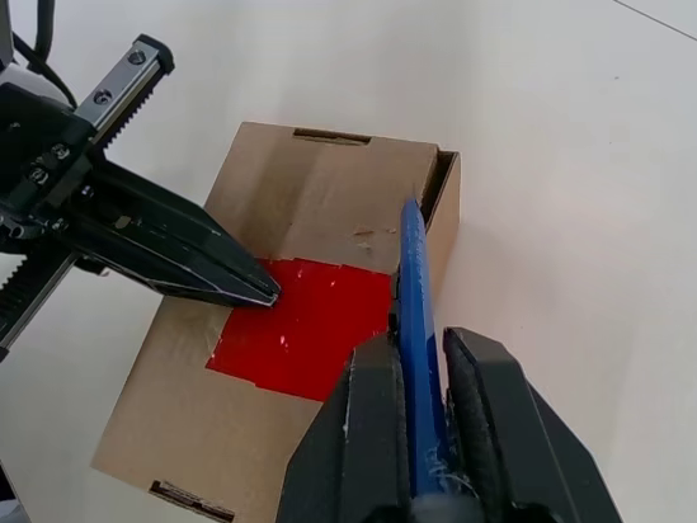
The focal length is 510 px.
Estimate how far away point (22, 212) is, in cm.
13.7
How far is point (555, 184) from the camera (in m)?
0.24
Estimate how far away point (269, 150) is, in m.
0.18
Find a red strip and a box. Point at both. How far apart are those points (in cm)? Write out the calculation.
Red strip: pixel (292, 348), depth ≈ 15.3 cm
Box: pixel (196, 437), depth ≈ 15.0 cm
Offset in the image plane ≈ 3.8 cm
Depth offset = 15.3 - 15.0 = 0.3 cm
Straight-line distance = √(offset in the image plane² + depth offset²) = √(3.8² + 0.3²) = 3.8 cm
